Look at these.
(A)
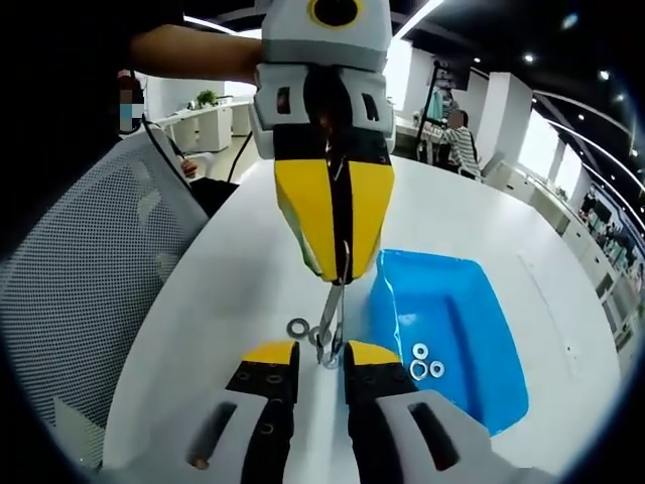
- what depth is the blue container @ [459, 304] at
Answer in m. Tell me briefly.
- 0.197 metres, roughly.
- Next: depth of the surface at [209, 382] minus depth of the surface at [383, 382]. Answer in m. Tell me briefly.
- Approximately 0.053 metres.
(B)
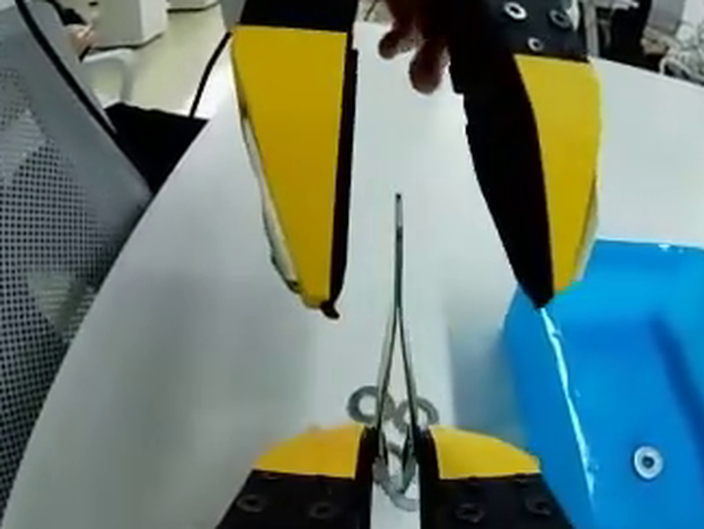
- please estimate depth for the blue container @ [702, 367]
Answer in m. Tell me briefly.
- Close to 0.185 metres.
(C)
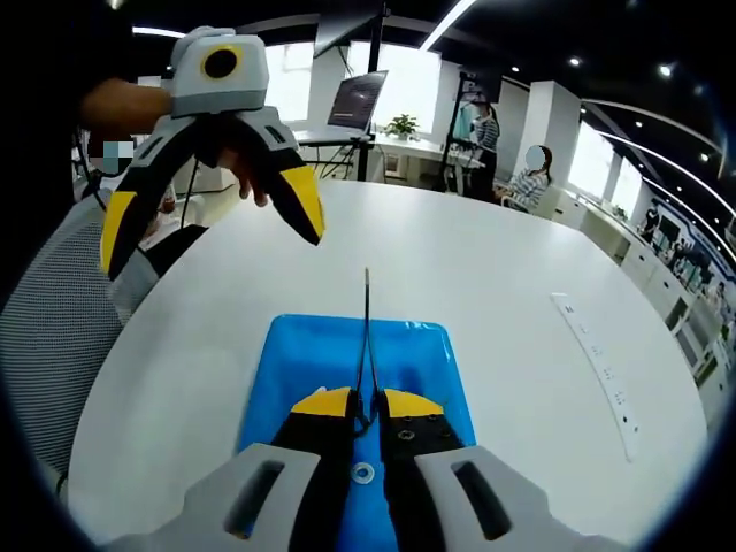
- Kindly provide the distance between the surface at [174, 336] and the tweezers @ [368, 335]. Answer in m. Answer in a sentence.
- My estimate is 0.196 metres.
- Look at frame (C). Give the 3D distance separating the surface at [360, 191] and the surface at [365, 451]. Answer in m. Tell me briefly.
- About 0.554 metres apart.
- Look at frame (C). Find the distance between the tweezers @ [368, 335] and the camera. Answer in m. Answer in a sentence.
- I'd say 0.170 metres.
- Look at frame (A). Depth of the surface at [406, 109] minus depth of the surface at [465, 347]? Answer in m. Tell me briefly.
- Looks like 3.125 metres.
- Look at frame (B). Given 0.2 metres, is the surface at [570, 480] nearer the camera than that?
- yes
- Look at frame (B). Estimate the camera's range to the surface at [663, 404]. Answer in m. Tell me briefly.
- 0.183 metres from the camera.
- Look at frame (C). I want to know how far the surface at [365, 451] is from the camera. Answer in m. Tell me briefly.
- Maybe 0.135 metres.
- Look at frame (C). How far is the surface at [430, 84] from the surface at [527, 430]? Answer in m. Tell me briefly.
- 4.539 metres or so.
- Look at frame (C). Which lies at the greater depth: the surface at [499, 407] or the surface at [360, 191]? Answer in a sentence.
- The surface at [360, 191] is further away.
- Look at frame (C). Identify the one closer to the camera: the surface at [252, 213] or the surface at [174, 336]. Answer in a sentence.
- The closer one is the surface at [174, 336].
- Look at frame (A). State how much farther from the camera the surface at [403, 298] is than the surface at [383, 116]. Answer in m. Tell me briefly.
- About 0.111 metres further away.
